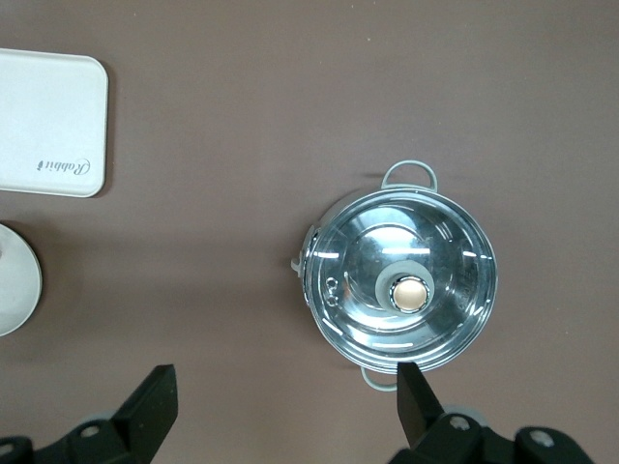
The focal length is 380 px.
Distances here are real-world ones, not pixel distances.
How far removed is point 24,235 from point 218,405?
434mm

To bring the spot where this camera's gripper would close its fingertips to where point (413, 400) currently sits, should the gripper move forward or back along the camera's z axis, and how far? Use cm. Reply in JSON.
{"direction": "back", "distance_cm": 4.2}

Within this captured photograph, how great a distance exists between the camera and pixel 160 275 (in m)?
0.622

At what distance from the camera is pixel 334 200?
1.971 ft

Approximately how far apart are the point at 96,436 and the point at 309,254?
395 mm

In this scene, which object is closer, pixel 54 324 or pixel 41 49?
pixel 41 49

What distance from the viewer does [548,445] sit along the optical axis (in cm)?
9.1

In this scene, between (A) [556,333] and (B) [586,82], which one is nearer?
(B) [586,82]

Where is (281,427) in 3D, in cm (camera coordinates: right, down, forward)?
(-5.2, 33.6, 64.3)

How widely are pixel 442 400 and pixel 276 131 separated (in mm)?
525

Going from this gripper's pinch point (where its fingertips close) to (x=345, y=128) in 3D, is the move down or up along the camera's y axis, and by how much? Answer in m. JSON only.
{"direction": "up", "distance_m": 0.226}

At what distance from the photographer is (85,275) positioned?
0.625 metres

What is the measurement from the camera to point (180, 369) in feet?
2.092

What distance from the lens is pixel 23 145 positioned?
1.971ft

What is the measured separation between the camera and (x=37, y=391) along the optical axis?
649 mm

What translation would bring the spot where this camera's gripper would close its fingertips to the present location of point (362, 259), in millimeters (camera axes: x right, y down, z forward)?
(86, -21, 399)

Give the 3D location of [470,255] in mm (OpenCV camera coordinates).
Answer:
(211, 29, 496)

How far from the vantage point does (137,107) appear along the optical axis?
59.3 cm

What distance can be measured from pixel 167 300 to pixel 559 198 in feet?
2.157

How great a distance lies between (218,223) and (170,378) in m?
0.482

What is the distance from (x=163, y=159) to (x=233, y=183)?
0.119 meters

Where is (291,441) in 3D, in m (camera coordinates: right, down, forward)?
(-0.035, 0.361, 0.645)

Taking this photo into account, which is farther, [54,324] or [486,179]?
[54,324]

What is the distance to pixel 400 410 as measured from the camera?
5.50 inches

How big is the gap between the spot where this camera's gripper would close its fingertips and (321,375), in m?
0.502
